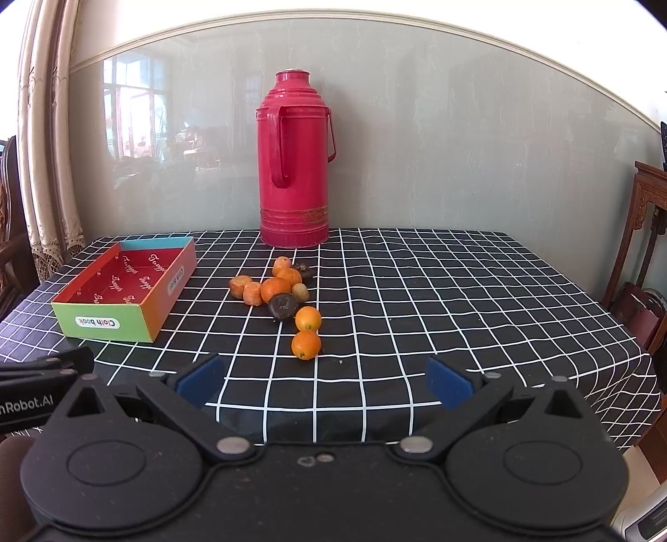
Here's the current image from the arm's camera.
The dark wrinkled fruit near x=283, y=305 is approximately 4 centimetres in width.
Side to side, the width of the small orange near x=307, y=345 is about 3 centimetres.
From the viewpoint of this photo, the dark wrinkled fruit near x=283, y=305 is 38 centimetres away.
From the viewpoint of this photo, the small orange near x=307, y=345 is 32 centimetres away.
